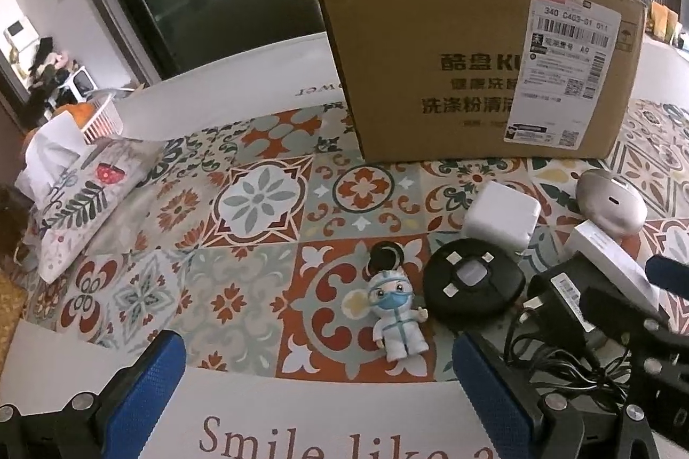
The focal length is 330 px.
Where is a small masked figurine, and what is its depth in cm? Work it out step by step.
Position in the image: (397, 334)
Endpoints: (393, 269), (404, 357)
Size in the image = sqrt((404 - 393)^2 + (357 - 269)^2) = 89 px
True size ≈ 4.9 cm
Depth = focal length * true size / size in the image = 330 * 4.9 / 89 = 18.2 cm
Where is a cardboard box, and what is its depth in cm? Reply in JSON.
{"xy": [436, 40], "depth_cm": 16.5}
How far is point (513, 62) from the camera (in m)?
0.16
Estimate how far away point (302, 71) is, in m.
0.43
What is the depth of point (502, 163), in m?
0.23
